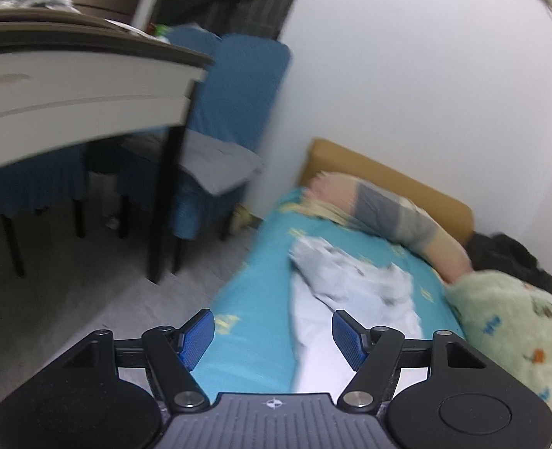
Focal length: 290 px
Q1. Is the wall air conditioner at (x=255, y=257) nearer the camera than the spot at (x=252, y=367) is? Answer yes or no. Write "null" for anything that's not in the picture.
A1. null

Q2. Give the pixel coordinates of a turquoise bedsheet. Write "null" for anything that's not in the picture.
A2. (x=257, y=317)

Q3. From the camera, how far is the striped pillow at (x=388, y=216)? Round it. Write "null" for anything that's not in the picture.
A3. 34 in

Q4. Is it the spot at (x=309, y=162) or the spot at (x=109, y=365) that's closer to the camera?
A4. The spot at (x=109, y=365)

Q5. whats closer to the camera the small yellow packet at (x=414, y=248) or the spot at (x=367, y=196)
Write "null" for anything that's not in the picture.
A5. null

